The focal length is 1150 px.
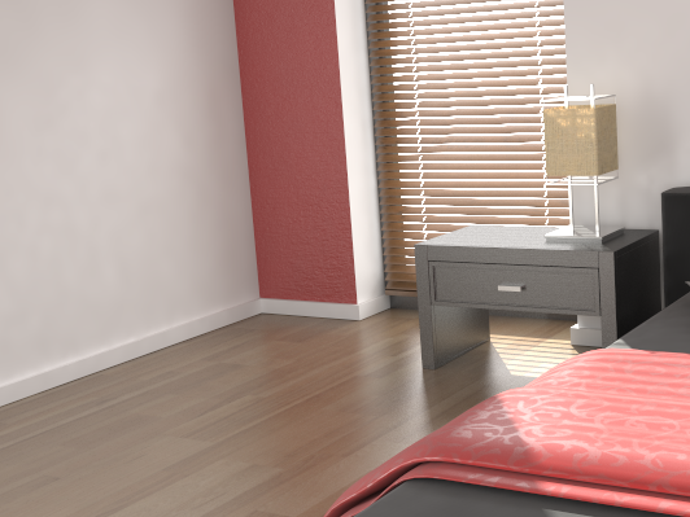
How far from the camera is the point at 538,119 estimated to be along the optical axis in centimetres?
422

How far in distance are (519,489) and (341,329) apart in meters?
2.63

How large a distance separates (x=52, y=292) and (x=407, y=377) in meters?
1.26

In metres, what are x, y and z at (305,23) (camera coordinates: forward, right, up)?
(4.53, -0.15, 0.92)

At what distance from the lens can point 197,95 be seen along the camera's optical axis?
4560mm

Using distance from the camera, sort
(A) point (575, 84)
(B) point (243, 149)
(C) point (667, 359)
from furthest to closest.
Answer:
(B) point (243, 149) > (A) point (575, 84) > (C) point (667, 359)

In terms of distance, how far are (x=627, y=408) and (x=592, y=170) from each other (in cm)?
151

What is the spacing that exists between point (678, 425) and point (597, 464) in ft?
0.74

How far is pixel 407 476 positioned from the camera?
202 cm

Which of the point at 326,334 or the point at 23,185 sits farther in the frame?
the point at 326,334

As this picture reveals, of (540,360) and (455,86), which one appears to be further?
(455,86)

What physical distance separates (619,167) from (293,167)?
144cm

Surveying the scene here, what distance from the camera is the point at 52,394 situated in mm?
3923

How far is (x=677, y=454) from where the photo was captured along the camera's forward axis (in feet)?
6.17

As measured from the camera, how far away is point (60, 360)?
159 inches

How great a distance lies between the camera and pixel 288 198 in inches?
186

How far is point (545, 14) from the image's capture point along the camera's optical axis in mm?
4125

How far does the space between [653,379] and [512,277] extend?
123 cm

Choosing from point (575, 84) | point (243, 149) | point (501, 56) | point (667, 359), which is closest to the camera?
point (667, 359)

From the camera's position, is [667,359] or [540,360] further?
[540,360]

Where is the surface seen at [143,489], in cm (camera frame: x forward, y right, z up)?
(297, -51, -58)

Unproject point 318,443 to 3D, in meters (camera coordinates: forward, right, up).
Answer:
(3.20, -0.07, -0.51)

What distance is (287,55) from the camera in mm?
4603
